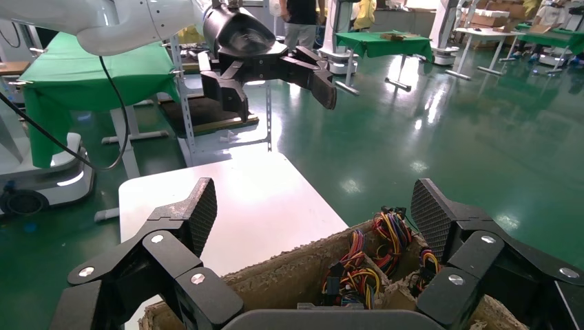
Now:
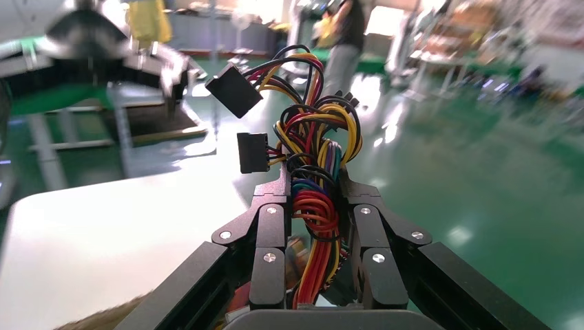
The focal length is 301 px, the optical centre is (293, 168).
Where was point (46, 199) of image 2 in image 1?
[142, 183]
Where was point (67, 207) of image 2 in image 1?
[163, 191]
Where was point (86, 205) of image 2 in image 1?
[178, 188]
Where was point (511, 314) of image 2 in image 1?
on the gripper
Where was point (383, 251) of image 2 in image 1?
on the gripper
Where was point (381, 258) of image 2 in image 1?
on the gripper
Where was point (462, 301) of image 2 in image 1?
on the gripper
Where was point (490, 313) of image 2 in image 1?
on the gripper
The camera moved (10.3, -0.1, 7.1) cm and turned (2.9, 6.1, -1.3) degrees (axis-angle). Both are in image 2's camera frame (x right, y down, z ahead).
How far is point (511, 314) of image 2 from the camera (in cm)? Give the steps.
In image 1: it moves with the camera, so can't triangulate
Estimated depth ≈ 6.8 cm
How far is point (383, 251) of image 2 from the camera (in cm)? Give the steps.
In image 1: it moves with the camera, so can't triangulate
Estimated depth ≈ 8.7 cm
